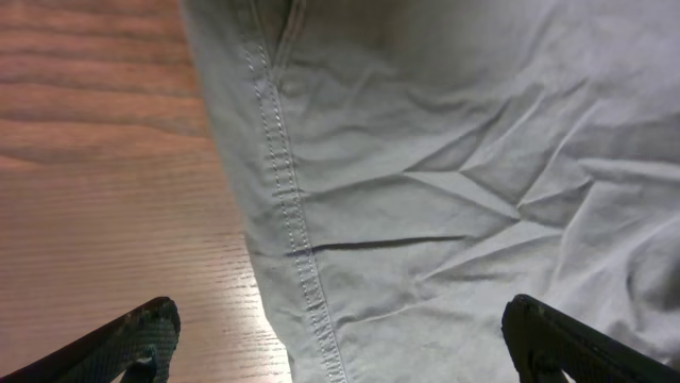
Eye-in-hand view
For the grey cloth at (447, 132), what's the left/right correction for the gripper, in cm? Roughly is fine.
6 centimetres right or so.

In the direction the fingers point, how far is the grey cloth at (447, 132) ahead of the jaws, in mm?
Approximately 110 millimetres.

